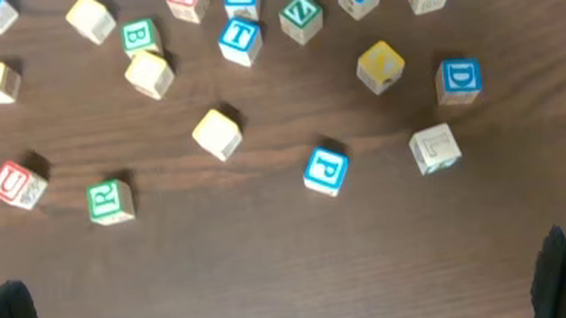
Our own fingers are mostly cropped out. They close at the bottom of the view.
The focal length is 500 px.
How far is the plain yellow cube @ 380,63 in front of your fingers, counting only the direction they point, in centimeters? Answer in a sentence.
For the fingertips to be even with the plain yellow cube @ 380,63, the arm must advance 35.9 centimetres.
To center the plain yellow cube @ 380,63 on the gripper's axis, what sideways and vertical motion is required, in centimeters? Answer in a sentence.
To center the plain yellow cube @ 380,63 on the tool axis, the gripper moves 9.1 centimetres right and 5.7 centimetres down.
